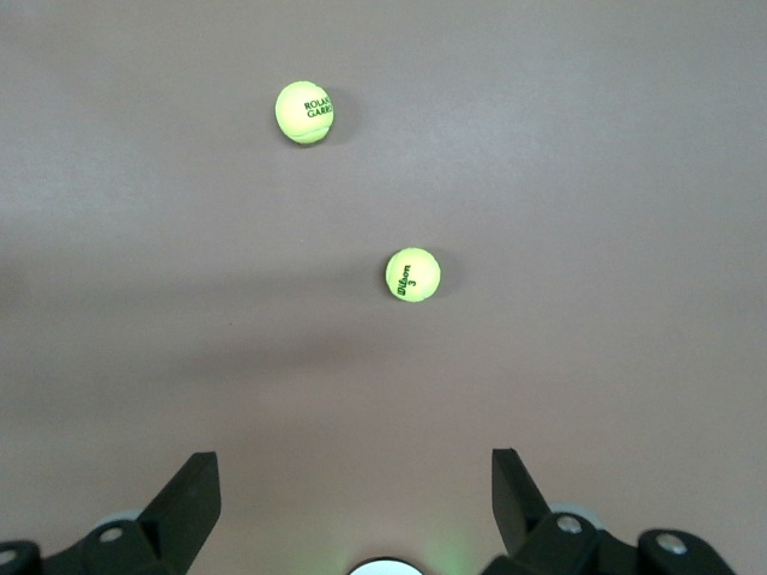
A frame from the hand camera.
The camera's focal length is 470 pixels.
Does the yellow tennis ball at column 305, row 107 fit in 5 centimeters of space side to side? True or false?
false
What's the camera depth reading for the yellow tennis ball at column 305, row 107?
52.7 centimeters
